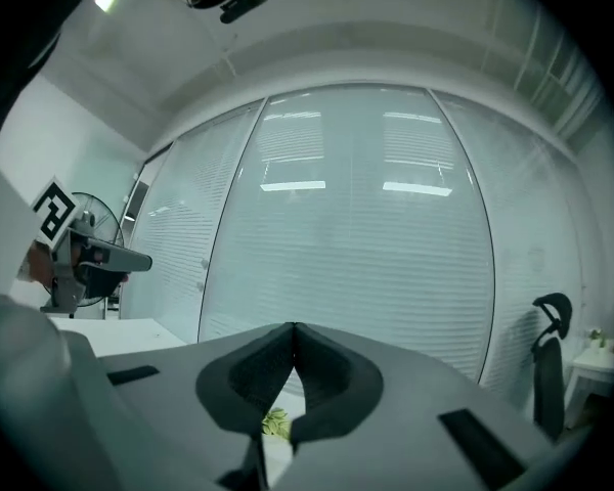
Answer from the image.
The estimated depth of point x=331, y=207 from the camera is 50.4 cm.
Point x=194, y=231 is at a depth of 64.5 cm.
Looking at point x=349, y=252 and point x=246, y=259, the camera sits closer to point x=349, y=252.
